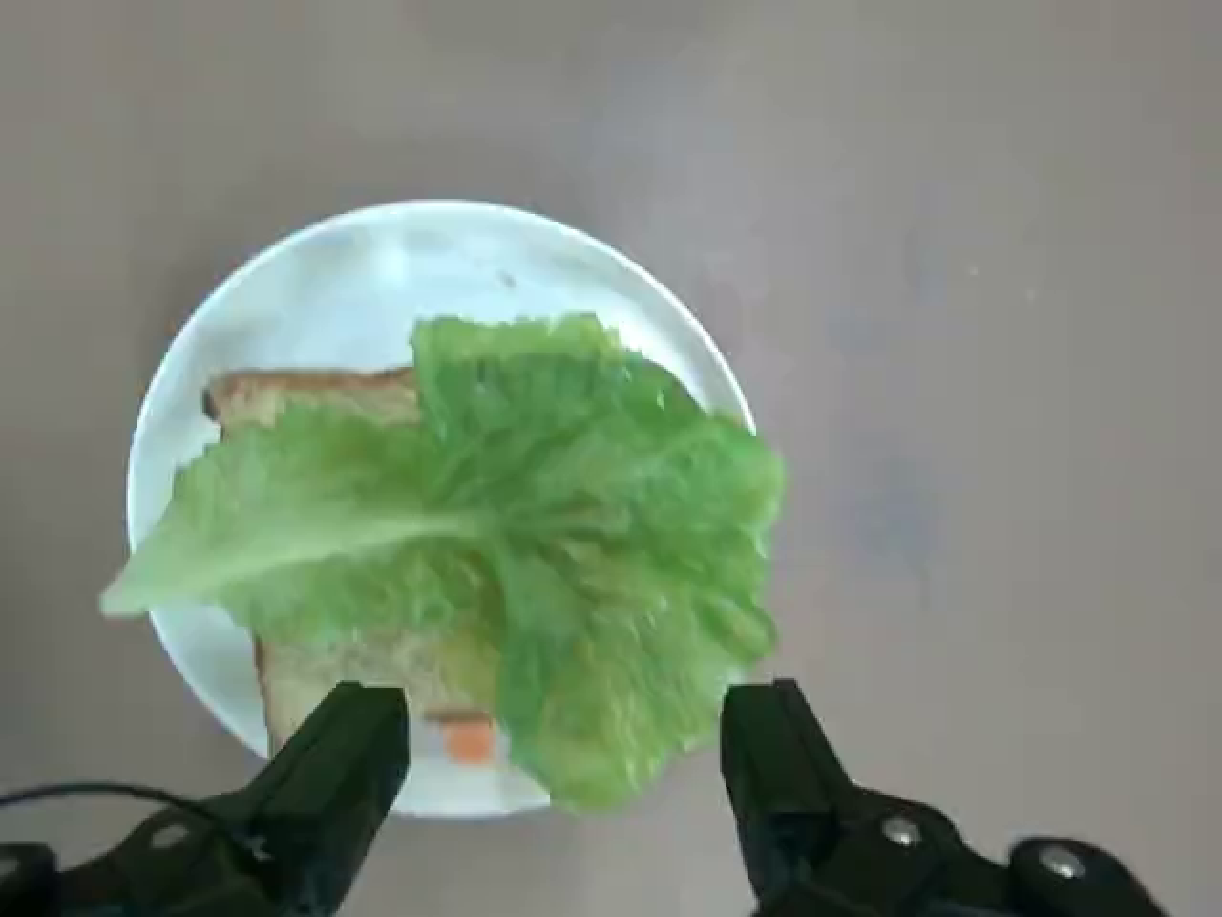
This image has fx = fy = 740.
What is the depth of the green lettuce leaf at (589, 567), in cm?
20.0
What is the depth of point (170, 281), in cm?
21.7
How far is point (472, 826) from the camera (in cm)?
25.3
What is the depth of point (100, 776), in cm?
24.2
